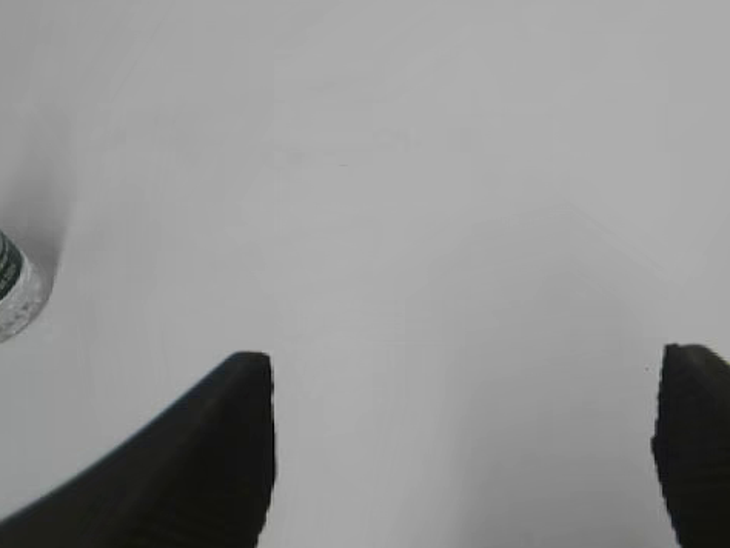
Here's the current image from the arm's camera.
| the bottle at (x=11, y=279) sideways correction | left: 23.2 cm |
| fingertips to the bottle at (x=11, y=279) along approach axis | 26.0 cm |
